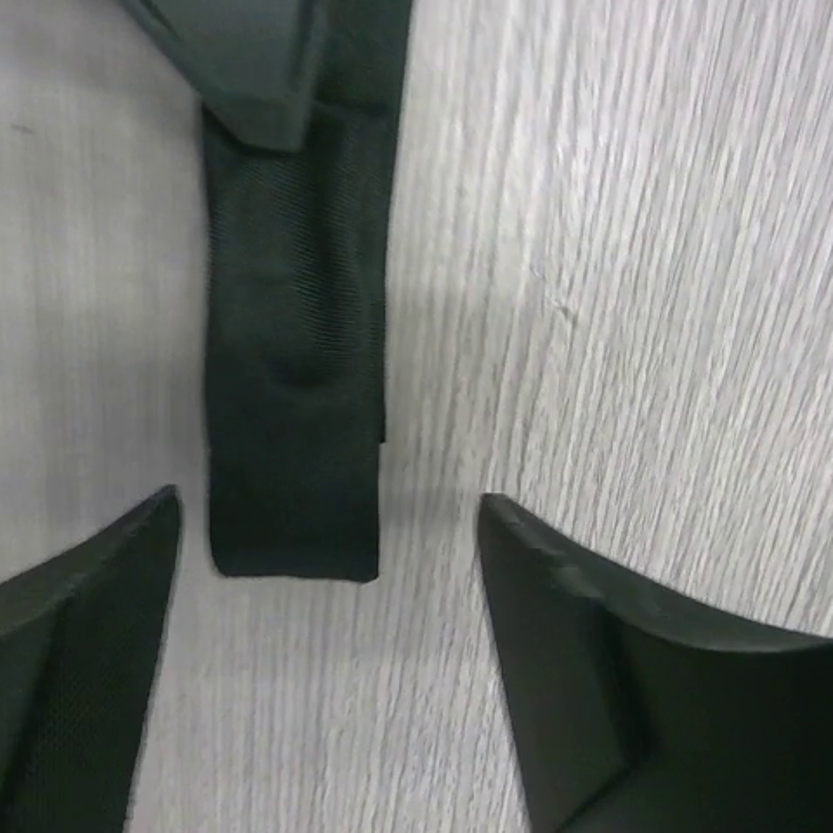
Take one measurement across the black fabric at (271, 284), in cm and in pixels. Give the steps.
True size ≈ 3.7 cm
Opposite edges: (211, 281), (384, 291)
Size in the image = √((384 − 211)² + (291 − 281)²) = 173 px
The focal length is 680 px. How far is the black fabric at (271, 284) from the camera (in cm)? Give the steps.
Distance = focal length × true size ÷ size in the image = 680 × 3.7 ÷ 173 = 14.5 cm
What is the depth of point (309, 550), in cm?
16.4
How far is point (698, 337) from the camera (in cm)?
15.6
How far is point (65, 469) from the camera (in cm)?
16.3
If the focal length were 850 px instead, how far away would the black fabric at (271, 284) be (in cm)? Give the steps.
Distance = focal length × true size ÷ size in the image = 850 × 3.7 ÷ 173 = 18.2 cm
